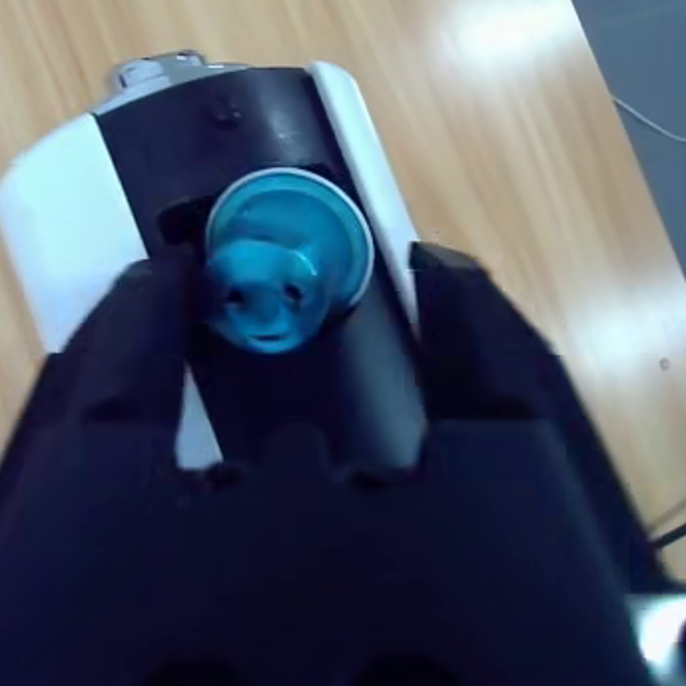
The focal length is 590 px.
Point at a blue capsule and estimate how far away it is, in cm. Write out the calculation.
Position in the image: (276, 270)
Edge pixels: (289, 168), (289, 351)
Size in the image = 351 - 168 = 183 px
Actual size ~ 3.4 cm
Depth = focal length * actual size / size in the image = 590 * 3.4 / 183 = 11.0 cm
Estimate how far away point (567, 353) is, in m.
0.41
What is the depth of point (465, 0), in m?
0.43
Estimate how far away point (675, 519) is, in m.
0.41
